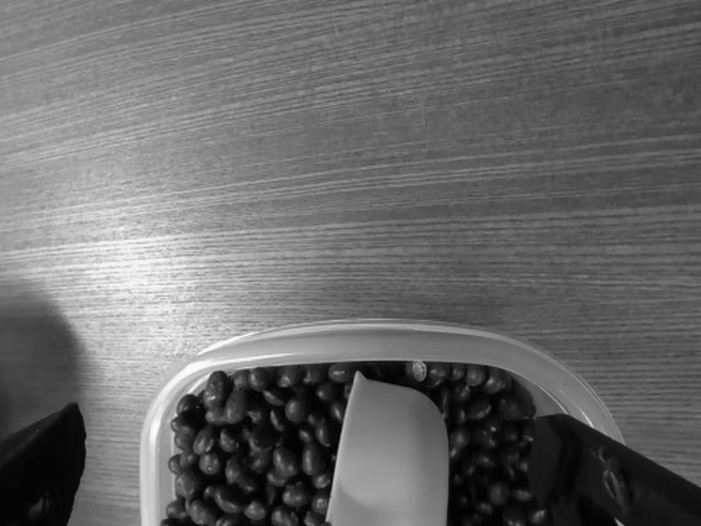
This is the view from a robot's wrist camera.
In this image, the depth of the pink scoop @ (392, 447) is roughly 14.6 cm.
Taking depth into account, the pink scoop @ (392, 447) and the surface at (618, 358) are 11.3 cm apart.
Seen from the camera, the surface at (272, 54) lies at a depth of 25.2 cm.
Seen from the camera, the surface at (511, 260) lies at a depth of 21.5 cm.
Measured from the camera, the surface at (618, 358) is 20.2 cm away.
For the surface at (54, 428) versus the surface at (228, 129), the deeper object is the surface at (228, 129).
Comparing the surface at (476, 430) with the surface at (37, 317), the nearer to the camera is the surface at (476, 430).
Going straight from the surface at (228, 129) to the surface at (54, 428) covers 20.4 cm.
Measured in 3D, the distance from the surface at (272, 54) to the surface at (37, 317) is 21.5 cm.
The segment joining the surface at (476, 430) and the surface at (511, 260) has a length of 7.5 cm.
